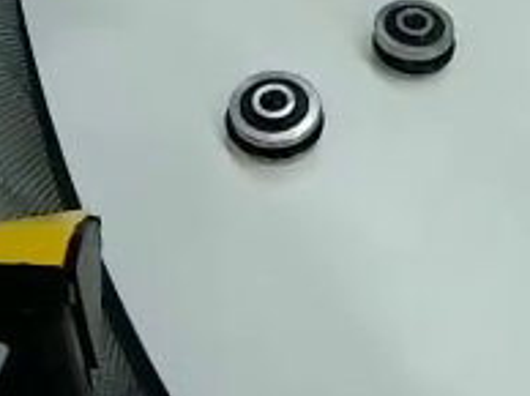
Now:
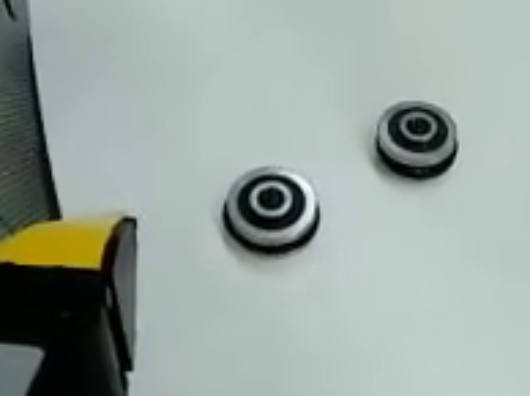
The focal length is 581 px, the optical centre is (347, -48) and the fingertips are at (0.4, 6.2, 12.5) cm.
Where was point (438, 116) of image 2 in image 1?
[434, 11]
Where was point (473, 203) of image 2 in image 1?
[474, 98]
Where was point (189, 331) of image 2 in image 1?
[199, 245]
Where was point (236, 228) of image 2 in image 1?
[239, 132]
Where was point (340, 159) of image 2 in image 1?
[337, 57]
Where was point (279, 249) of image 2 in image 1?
[284, 152]
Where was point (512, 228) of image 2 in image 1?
[515, 119]
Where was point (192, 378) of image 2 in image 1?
[205, 294]
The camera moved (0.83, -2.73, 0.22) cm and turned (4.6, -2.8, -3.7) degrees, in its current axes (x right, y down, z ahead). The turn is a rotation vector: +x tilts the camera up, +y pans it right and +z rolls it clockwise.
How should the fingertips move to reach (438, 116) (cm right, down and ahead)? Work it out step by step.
Match in image 1: (434, 11)
Lens distortion: too large to triangulate
Depth by eye ≈ 29.2 cm
Right of the camera ≈ 4.7 cm
Down from the camera ≈ 8.5 cm
Offset = (right, down, depth) - fingertips = (4.7, 8.5, 29.2) - (0.4, 6.2, 12.5) = (4.3, 2.3, 16.7) cm
Between the fingers? no
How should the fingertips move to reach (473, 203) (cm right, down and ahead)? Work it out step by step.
Match in image 1: (474, 98)
Lens distortion: too large to triangulate
Depth by eye ≈ 26.6 cm
Right of the camera ≈ 6.3 cm
Down from the camera ≈ 12.5 cm
Offset = (right, down, depth) - fingertips = (6.3, 12.5, 26.6) - (0.4, 6.2, 12.5) = (5.9, 6.3, 14.1) cm
Between the fingers? no
